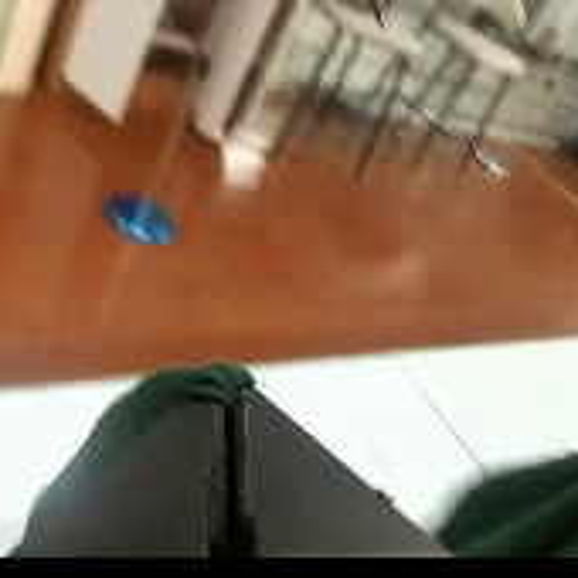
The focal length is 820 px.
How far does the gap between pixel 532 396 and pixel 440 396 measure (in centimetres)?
21.7

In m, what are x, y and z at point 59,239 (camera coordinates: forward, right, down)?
(1.656, -0.471, -0.102)

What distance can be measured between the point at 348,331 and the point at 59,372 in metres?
0.790

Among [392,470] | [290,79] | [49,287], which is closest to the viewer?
[392,470]

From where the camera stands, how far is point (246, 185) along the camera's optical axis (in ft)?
7.503

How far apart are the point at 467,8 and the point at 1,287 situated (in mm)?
2152

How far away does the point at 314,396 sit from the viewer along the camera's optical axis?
40.76 inches

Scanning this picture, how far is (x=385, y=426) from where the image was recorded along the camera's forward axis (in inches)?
41.71

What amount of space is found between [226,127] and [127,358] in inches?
44.89

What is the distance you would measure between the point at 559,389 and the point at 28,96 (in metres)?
1.454

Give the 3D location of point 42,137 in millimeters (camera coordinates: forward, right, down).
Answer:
(1929, -591, -364)

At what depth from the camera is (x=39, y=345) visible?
1392mm

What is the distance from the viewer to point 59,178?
182.8cm

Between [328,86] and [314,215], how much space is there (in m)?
0.735

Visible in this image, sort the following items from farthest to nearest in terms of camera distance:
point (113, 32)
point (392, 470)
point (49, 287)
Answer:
point (113, 32), point (49, 287), point (392, 470)

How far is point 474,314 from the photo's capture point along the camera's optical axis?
7.670 ft

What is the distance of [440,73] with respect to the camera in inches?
124.22

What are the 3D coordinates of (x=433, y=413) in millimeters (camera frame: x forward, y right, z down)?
(1136, 198, 171)

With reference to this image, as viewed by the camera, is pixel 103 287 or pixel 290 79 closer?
pixel 103 287

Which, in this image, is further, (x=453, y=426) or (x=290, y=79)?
(x=290, y=79)

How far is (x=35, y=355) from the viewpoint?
4.494 feet

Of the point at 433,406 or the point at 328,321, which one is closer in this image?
the point at 433,406

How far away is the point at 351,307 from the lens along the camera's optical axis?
204.4 centimetres
